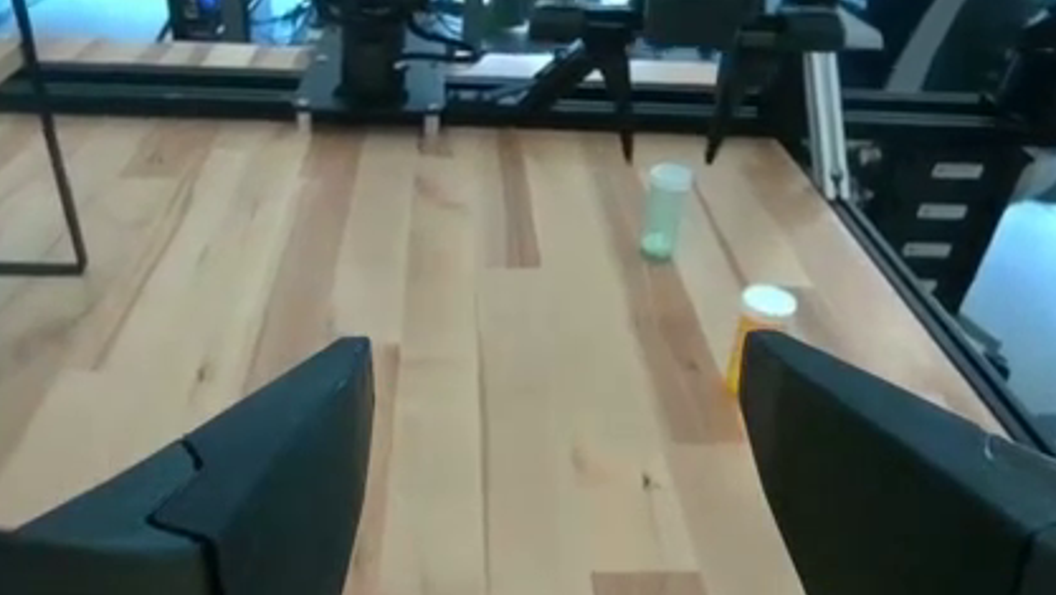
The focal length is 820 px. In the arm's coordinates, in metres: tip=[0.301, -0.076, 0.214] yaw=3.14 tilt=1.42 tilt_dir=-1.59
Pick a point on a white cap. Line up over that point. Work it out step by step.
White cap: pixel (768, 300)
Where the gripper would land: below the picture
Offset right in the picture ≈ 0.146 m
Offset up in the picture ≈ 0.260 m
Picture right, in the arm's axes = (cos(yaw), sin(yaw)) = (cos(3.14), sin(3.14)) = (-1.000, 0.002)
Picture up, in the arm's axes = (-sin(yaw), cos(yaw)) = (-0.002, -1.000)
Move = offset right * picture right + offset up * picture up = 0.146 * (-1.000, 0.002) + 0.260 * (-0.002, -1.000) = (-0.147, -0.260) m
Goal = tip + move = (0.301, -0.076) + (-0.147, -0.260) = (0.154, -0.336) m
Length of the move = sqrt((-0.147)^2 + (-0.260)^2) = 0.299 m
Lined up to begin with (within 0.02 m)? 0.299 >= 0.02, so no
